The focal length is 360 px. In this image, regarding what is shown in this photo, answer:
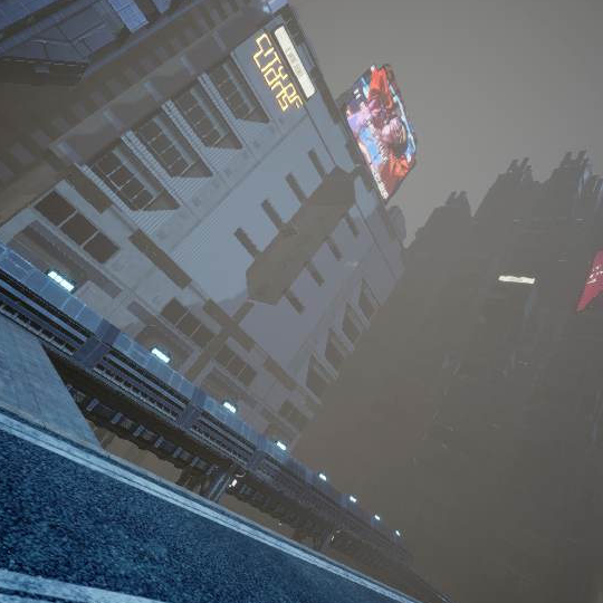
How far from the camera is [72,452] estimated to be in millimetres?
5750

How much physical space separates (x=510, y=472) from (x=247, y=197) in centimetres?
5313

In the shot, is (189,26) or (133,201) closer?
(133,201)

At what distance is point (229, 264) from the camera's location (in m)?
48.5

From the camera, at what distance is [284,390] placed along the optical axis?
191ft

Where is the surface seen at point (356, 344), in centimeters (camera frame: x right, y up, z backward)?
(1183, -906, -7522)

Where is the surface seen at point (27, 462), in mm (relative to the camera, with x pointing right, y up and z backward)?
(-3311, -1953, -4514)

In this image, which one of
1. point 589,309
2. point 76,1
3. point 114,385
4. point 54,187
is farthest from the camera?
point 589,309

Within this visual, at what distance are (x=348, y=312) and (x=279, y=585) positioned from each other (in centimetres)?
6118

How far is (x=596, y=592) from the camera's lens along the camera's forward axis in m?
47.7

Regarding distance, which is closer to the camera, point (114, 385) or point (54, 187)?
point (114, 385)

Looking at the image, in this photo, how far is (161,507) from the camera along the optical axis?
6102 millimetres

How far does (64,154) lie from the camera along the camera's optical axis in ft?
124

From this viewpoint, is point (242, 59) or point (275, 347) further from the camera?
point (275, 347)

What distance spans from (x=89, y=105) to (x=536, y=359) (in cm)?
7657

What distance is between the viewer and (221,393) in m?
50.6

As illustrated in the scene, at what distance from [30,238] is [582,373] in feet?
225

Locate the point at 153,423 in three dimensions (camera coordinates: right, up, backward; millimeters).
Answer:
(-7362, -6112, -18327)

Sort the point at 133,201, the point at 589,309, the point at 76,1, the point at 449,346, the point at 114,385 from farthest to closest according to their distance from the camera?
the point at 449,346
the point at 589,309
the point at 133,201
the point at 76,1
the point at 114,385

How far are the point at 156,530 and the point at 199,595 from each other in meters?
1.23

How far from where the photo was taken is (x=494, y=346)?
58.7 meters

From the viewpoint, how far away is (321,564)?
10.3 metres

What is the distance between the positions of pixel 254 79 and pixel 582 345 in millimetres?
62236
